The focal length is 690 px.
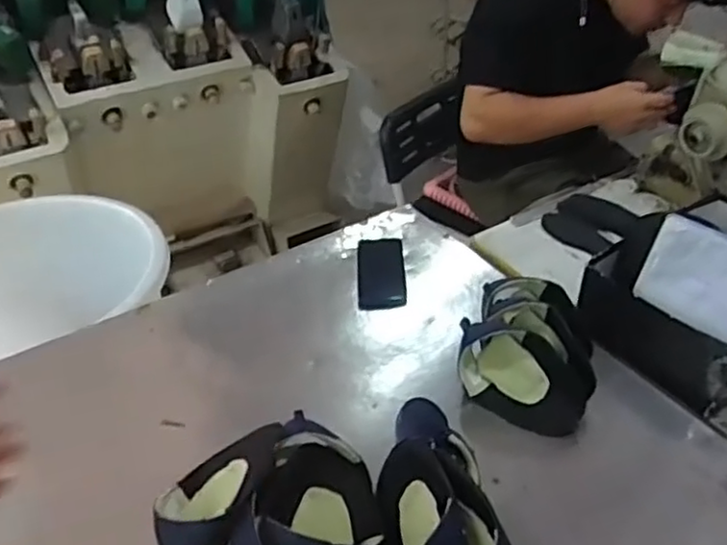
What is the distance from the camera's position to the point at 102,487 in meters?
0.879

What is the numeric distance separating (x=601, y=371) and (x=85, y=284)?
110.9cm

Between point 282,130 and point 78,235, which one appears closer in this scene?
point 78,235

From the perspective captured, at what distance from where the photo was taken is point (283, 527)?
2.280 ft

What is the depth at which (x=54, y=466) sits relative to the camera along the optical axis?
2.865 feet

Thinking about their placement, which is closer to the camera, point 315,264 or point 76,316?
point 315,264

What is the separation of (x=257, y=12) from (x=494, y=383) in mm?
1486

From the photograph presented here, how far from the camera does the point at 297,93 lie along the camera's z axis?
1.959 metres

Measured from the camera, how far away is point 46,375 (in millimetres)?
970

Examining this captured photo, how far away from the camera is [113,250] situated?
5.058ft

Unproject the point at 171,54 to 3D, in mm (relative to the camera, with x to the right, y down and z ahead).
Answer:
(-520, -592, 1900)

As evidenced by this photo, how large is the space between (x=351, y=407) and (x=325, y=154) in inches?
58.58

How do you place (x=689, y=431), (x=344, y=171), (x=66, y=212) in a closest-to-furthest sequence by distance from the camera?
(x=689, y=431) < (x=66, y=212) < (x=344, y=171)

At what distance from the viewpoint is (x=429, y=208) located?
183.4cm

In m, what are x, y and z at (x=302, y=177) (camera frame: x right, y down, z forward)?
(-0.207, -0.324, 2.372)

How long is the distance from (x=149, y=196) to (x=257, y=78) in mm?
500

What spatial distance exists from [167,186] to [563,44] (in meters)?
1.226

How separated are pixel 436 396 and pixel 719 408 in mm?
370

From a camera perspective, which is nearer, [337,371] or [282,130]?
[337,371]

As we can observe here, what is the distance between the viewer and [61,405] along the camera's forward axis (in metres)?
0.938

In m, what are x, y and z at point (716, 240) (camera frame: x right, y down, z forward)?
(0.454, -0.041, 0.881)

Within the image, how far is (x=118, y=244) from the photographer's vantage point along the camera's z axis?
1537mm

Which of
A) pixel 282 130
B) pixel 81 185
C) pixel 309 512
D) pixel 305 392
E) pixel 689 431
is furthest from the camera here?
pixel 282 130
